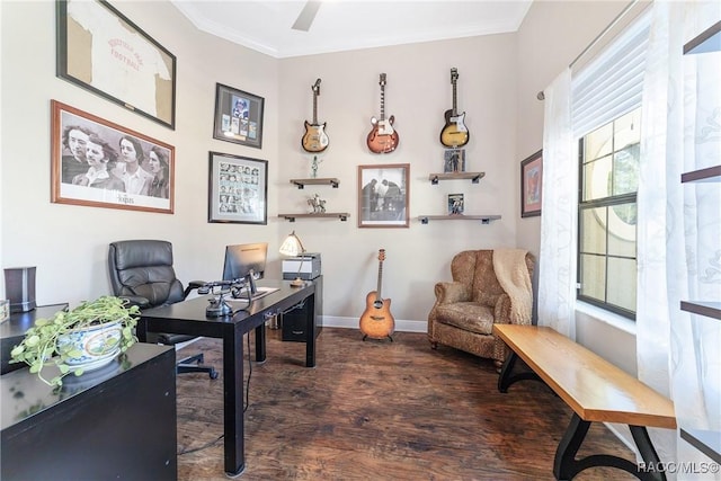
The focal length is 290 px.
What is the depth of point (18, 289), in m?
1.55
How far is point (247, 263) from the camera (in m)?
1.74
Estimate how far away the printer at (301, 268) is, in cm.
309.4
